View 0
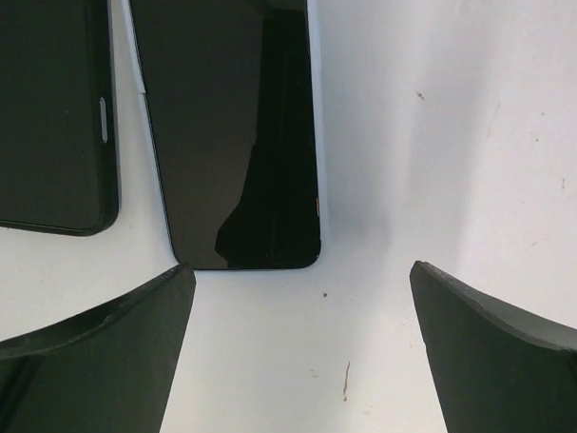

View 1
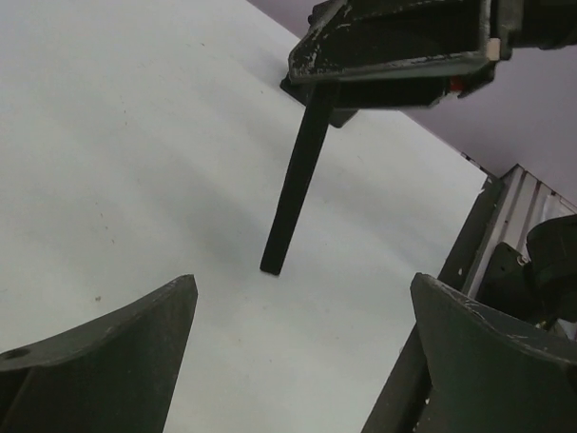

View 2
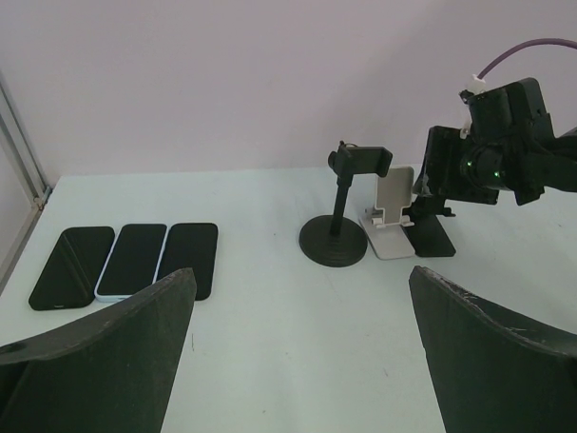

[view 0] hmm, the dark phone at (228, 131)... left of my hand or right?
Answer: left
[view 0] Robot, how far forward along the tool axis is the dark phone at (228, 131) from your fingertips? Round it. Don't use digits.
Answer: two inches
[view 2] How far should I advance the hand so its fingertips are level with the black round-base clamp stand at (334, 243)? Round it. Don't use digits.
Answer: eleven inches
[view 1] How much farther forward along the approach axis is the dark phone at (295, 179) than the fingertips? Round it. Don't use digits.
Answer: two inches
